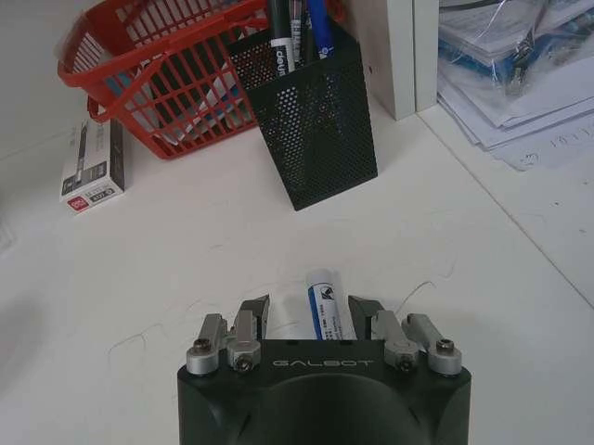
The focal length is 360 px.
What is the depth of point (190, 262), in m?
0.289
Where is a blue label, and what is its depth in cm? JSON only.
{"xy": [327, 307], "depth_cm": 21.9}
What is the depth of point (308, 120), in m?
0.233
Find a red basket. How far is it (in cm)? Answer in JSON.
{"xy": [149, 83], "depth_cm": 30.0}
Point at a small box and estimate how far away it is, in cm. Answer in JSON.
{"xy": [88, 167], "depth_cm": 37.7}
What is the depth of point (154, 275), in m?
0.291
